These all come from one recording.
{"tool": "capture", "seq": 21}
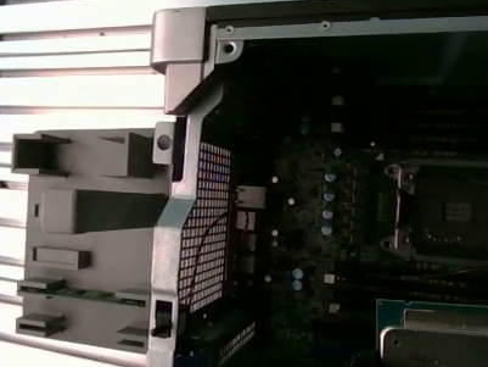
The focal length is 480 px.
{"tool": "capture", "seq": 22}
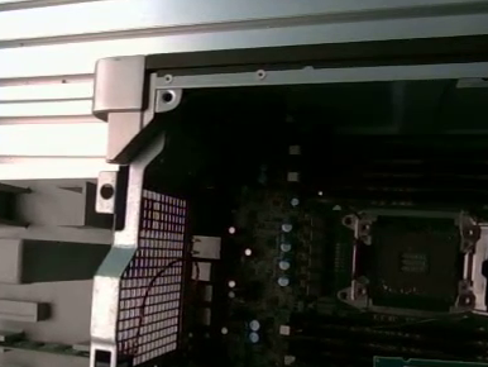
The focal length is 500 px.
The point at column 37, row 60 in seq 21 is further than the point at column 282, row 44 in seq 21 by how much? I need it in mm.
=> 191mm
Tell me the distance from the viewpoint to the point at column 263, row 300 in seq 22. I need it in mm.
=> 297mm
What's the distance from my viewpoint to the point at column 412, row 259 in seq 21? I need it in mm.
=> 278mm
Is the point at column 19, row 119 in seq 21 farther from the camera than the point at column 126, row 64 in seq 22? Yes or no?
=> Yes
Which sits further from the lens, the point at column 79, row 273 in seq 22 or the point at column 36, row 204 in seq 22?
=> The point at column 36, row 204 in seq 22
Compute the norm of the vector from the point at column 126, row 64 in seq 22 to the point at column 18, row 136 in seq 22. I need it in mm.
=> 226mm
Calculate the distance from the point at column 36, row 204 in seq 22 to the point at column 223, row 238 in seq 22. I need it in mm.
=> 171mm
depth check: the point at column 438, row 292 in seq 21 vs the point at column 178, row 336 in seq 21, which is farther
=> The point at column 438, row 292 in seq 21
